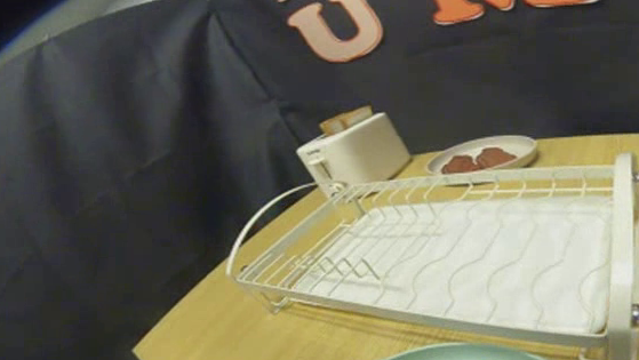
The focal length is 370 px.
* **point [188, 342] depth (from camera):** 541 mm
* **depth of point [328, 55]:** 991 mm
* **point [212, 232] distance from viewpoint:** 1196 mm
